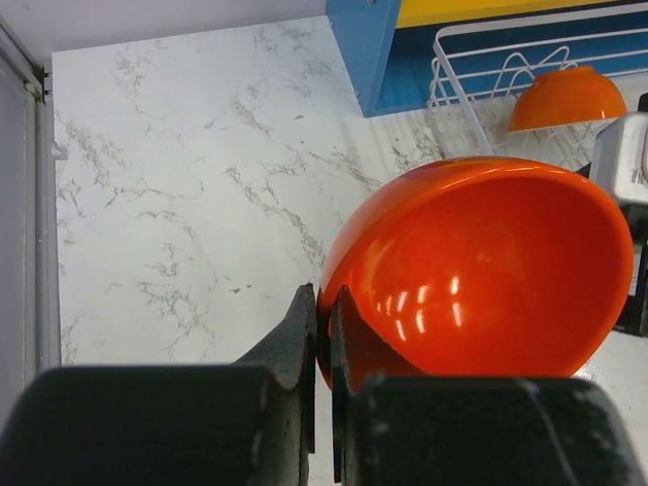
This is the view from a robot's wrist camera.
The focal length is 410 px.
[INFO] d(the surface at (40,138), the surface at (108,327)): 0.29 metres
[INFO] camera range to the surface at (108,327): 0.40 metres
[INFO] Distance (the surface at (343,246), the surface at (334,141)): 0.40 metres
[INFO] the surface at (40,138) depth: 0.51 metres
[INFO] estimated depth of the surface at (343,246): 0.12 metres
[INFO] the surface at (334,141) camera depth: 0.50 metres
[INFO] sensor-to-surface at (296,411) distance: 0.05 metres
